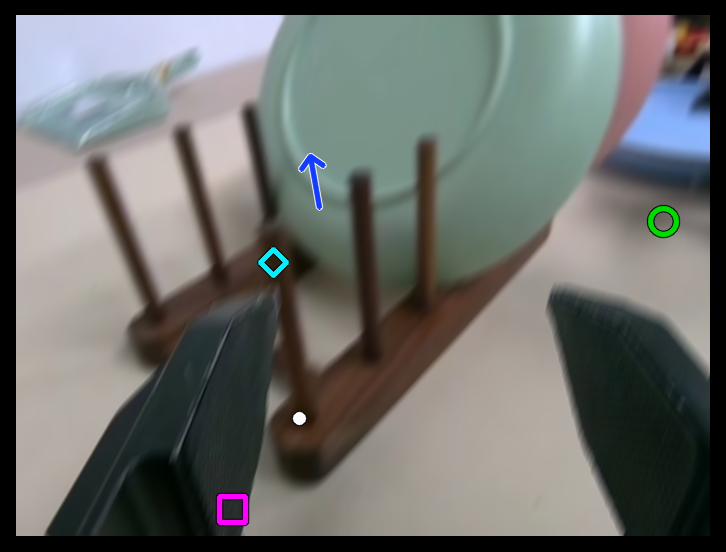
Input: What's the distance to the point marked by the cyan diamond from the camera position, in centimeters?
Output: 13.6 centimeters, roughly.
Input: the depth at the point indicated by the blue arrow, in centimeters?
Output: Looks like 23.7 centimeters.
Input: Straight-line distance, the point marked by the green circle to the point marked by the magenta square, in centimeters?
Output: I'd say 31.6 centimeters.
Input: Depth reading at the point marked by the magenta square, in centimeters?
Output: The depth is 7.2 centimeters.
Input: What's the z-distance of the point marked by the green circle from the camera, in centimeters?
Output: Looks like 30.3 centimeters.
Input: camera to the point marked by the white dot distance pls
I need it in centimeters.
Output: About 17.2 centimeters from the camera.
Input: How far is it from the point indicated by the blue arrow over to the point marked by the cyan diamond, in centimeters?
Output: I get 11.4 centimeters.
